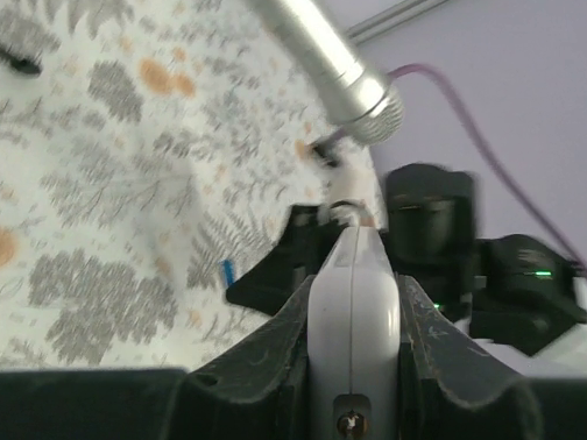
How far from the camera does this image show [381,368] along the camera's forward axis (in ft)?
0.27

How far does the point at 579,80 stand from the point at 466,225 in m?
0.61

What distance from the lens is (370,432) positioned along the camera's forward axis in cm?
8.3

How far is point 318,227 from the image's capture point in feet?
1.32

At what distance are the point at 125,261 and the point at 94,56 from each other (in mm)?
196

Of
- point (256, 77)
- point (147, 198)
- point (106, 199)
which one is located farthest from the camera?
point (256, 77)

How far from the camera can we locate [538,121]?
80.9 cm

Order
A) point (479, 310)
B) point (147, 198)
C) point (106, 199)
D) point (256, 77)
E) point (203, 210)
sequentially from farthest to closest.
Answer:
1. point (256, 77)
2. point (203, 210)
3. point (147, 198)
4. point (106, 199)
5. point (479, 310)

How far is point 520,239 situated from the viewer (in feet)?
1.23

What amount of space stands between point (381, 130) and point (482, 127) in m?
0.62

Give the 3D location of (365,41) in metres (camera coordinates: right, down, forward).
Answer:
(0.145, -0.358, 0.994)

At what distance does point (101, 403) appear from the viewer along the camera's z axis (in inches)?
1.37

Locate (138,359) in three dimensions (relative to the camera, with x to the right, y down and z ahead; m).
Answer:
(-0.127, 0.116, 0.438)

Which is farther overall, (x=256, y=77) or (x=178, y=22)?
(x=256, y=77)

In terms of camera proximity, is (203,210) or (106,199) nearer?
(106,199)

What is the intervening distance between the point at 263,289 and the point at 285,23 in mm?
244

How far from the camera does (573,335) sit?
33.9 centimetres

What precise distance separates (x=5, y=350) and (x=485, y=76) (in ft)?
2.65

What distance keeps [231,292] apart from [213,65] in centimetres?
31.2

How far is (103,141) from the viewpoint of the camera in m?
0.47

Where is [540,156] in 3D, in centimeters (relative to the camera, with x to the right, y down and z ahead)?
(42.4, -11.0, 80.8)

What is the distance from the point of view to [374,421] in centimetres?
8.3

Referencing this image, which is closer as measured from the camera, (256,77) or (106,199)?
(106,199)
